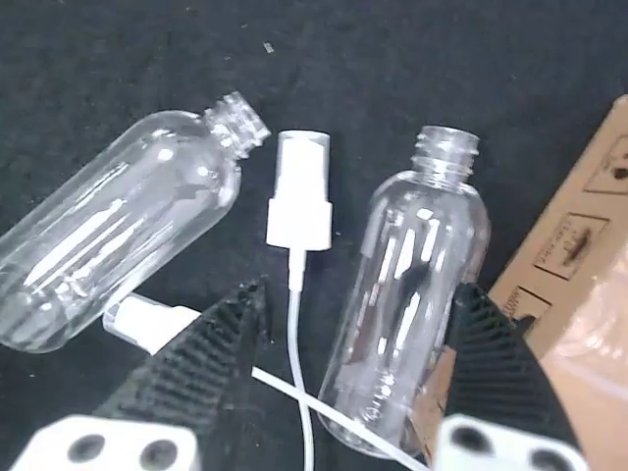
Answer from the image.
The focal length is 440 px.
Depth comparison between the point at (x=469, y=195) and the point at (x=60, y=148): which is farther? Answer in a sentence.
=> I'd go with the point at (x=60, y=148).
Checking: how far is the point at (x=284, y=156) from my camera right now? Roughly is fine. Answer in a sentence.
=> I'd estimate 16 cm.
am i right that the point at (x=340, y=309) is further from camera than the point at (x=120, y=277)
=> Yep.
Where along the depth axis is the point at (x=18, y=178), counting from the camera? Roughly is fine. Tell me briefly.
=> Roughly 17 cm.
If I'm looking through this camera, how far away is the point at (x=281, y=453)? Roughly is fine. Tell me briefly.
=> Around 19 cm.
